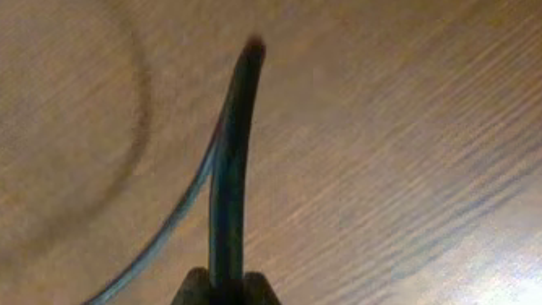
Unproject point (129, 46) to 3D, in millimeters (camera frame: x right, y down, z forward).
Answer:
(-79, -59, 283)

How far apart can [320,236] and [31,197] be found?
0.157m

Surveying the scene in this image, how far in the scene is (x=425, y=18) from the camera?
0.945ft

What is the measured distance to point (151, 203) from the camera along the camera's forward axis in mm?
283

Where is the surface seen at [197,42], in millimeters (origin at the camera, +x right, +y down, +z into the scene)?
(-41, -60, 284)

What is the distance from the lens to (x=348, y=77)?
0.941 ft

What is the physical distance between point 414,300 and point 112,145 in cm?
18.0

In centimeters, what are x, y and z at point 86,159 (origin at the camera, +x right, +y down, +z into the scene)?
(-10.1, 0.4, 28.2)

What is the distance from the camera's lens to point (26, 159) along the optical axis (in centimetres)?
28.1

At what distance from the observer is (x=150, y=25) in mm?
283

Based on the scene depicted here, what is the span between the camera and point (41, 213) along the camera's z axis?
11.08 inches

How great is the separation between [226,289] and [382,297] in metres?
0.216

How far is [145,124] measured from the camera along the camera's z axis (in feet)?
0.929

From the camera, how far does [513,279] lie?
0.290 meters

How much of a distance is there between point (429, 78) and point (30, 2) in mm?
225

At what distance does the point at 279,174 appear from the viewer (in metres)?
0.286

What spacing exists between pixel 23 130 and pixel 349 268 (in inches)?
7.54

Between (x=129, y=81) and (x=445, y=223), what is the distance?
0.185 meters
